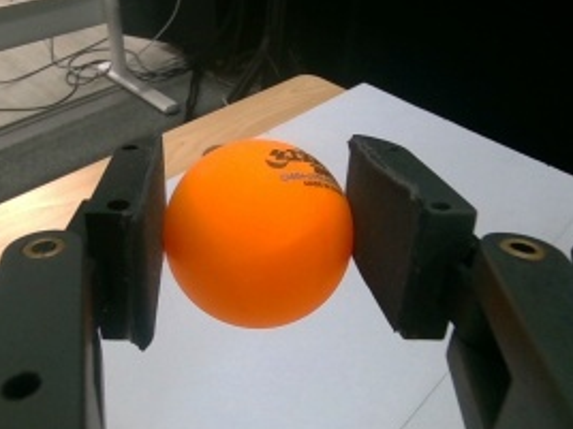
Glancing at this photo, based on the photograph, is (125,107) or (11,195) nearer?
(11,195)

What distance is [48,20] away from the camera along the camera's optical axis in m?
1.659

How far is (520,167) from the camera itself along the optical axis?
0.563 meters

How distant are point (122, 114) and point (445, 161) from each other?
1636 millimetres

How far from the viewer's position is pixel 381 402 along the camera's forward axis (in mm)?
321

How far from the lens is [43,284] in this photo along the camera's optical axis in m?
0.063

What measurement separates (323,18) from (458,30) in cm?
48.3

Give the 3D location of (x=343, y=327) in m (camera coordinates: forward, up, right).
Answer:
(0.361, -0.086, 0.042)

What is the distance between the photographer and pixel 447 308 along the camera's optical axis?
3.53 inches

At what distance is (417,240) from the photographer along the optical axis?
85mm

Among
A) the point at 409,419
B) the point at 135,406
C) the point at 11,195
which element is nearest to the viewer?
the point at 135,406

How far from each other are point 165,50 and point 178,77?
12.66 inches

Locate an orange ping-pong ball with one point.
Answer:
[259,233]

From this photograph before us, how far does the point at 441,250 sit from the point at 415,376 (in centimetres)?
28.2

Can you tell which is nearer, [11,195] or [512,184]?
[512,184]

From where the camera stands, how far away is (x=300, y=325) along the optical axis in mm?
358

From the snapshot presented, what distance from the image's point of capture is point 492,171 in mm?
552

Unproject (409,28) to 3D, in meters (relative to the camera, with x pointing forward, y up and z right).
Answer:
(1.423, 0.550, 0.357)
